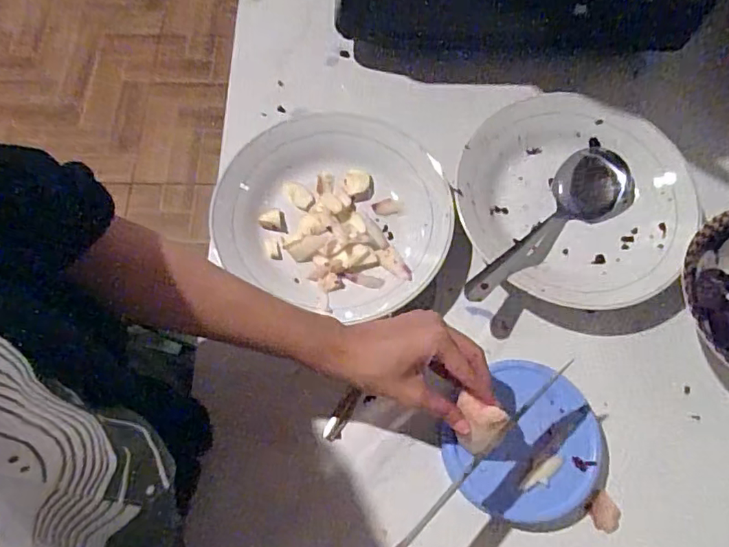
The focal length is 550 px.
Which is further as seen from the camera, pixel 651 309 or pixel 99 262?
pixel 651 309

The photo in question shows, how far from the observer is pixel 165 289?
0.355m

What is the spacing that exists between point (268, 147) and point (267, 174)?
0.086 feet

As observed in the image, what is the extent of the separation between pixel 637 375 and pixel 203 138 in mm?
1196

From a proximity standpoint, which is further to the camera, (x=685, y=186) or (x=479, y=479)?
(x=685, y=186)

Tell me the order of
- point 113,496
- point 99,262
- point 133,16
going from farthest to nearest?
point 133,16, point 99,262, point 113,496

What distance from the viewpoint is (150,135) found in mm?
1438

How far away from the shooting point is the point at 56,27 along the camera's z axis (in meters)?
1.492

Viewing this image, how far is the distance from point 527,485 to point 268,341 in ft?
0.758

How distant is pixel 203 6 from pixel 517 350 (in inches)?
50.84

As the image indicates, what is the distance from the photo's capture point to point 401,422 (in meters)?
0.467

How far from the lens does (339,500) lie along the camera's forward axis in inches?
17.62

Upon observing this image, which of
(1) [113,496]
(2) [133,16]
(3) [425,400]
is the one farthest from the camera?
(2) [133,16]

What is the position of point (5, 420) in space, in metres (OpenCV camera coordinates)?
(-0.131, 0.054, 0.202)

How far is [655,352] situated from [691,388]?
4.2cm

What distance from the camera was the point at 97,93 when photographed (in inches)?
57.31

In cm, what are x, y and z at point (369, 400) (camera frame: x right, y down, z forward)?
(0.5, 10.9, 47.2)

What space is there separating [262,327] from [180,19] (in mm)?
1304

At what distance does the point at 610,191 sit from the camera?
20.68 inches

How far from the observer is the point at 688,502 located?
1.515 ft

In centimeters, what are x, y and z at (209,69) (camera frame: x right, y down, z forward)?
(-39.0, -51.6, 139.1)

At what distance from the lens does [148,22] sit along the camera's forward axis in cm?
143.9
